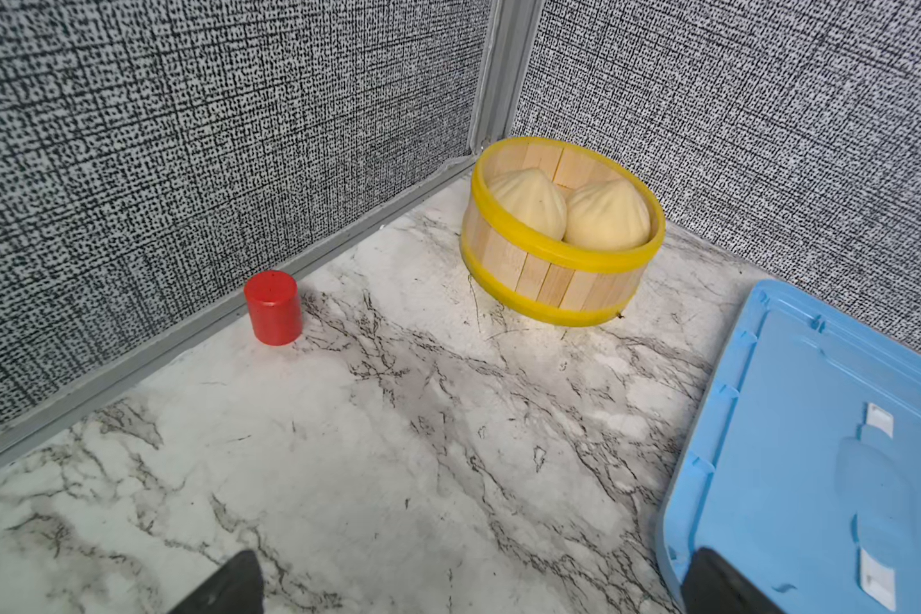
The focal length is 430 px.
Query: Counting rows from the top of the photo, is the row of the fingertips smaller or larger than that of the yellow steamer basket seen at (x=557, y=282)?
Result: Larger.
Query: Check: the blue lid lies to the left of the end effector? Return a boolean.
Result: False
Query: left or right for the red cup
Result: Left.
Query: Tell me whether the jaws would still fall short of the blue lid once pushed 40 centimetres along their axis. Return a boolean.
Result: False
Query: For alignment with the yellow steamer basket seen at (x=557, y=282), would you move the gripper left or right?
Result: Right.
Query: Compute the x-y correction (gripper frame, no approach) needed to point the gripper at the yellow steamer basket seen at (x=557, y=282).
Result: 6.7 centimetres right, then 2.6 centimetres down.
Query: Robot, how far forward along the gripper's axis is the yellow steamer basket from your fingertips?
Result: 23.4 centimetres.
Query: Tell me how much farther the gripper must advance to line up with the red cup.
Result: 18.0 centimetres.
